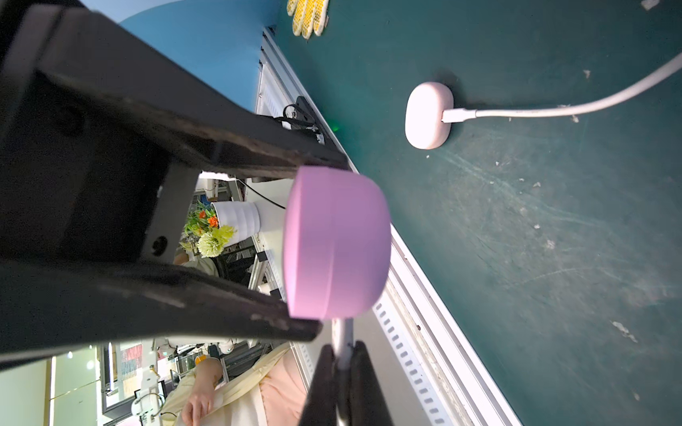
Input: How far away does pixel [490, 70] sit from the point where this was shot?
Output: Somewhere near 23 cm.
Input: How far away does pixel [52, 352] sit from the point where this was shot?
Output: Somewhere near 6 cm.
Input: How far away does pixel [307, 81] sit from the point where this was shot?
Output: Somewhere near 46 cm.
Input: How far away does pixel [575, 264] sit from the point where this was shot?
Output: Somewhere near 20 cm.
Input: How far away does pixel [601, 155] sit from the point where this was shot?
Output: Somewhere near 18 cm.
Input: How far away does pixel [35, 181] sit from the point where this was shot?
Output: Somewhere near 7 cm.
